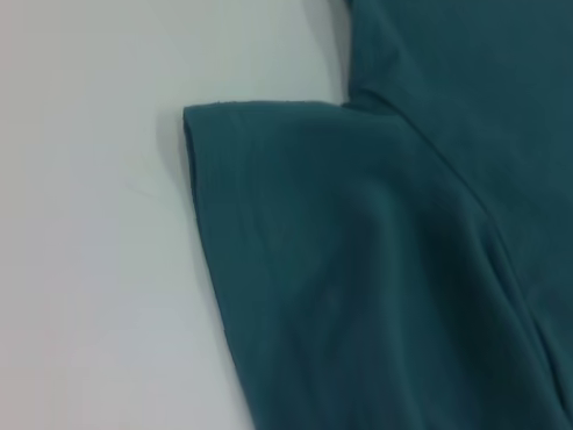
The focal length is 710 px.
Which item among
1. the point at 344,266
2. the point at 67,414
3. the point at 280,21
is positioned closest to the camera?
the point at 67,414

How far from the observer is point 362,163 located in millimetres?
274

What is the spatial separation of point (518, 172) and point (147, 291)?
0.16 m

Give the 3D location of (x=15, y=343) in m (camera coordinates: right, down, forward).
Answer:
(-0.079, 0.037, 0.205)

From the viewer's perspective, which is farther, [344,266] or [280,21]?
[280,21]

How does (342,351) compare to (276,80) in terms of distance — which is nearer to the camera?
(342,351)

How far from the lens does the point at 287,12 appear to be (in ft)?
1.03

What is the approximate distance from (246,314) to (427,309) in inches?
2.57

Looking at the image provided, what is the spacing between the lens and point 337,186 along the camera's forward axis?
26.8cm

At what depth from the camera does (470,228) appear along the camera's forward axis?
262 millimetres

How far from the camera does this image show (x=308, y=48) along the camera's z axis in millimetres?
306

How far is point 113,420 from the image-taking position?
20.2cm

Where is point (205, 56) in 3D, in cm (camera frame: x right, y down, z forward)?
(-3.3, -6.5, 28.7)

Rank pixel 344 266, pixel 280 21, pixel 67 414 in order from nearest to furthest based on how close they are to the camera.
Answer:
pixel 67 414, pixel 344 266, pixel 280 21

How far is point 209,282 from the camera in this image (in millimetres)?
233

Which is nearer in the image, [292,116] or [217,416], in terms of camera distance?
[217,416]

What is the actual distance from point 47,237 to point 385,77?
156mm

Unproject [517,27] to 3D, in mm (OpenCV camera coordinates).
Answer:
(112, -91, 349)

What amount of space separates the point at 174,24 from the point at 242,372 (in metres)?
0.15

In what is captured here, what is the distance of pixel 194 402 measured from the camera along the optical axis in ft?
0.69

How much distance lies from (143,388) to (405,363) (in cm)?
8.5

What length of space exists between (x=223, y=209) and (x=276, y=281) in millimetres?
32

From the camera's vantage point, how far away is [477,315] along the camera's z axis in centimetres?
24.9
